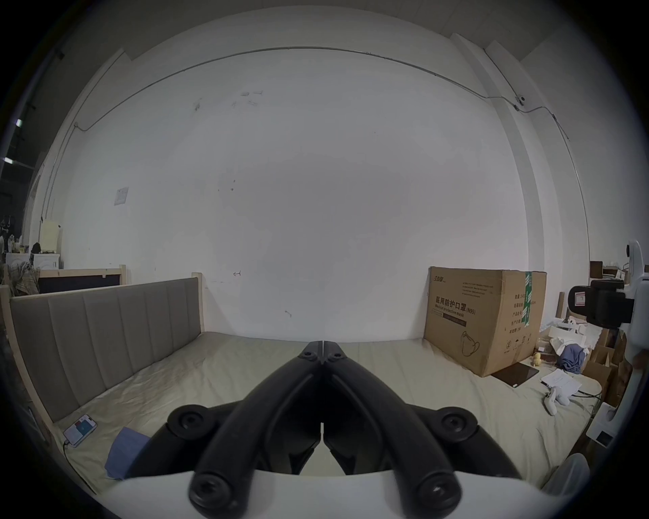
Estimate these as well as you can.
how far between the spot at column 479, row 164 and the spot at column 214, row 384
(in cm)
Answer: 235.3
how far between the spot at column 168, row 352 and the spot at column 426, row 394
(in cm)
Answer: 116.6
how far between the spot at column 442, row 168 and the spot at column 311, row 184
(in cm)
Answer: 101.6
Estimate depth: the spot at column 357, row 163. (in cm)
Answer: 116.8
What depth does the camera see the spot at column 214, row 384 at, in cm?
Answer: 55.1
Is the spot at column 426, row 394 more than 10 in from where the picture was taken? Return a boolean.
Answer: true
